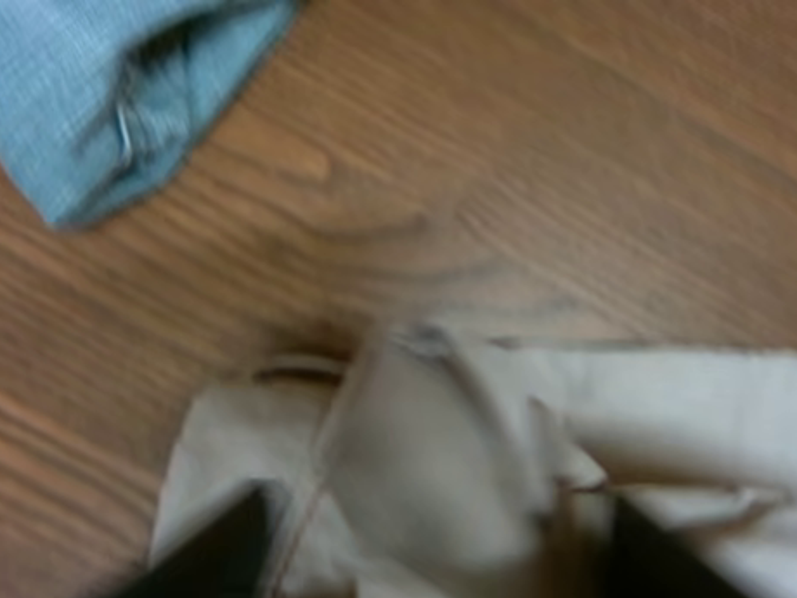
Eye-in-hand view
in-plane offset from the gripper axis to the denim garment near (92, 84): 3.6 inches to the left and 2.4 inches up.
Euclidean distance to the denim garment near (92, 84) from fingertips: 5.5 inches.
